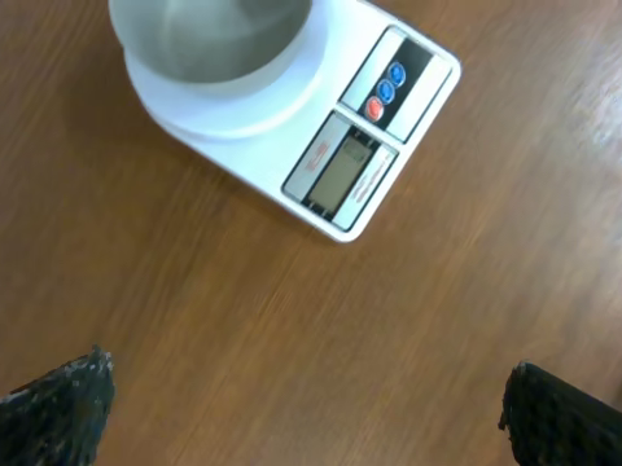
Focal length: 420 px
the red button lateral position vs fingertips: Right: 4 cm.
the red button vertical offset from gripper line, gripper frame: Up: 2 cm.
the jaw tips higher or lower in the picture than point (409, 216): Lower.
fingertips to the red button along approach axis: 23 cm.
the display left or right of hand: Right.
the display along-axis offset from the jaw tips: 21 cm.
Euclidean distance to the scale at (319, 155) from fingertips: 21 cm.
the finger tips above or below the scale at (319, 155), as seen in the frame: Below.
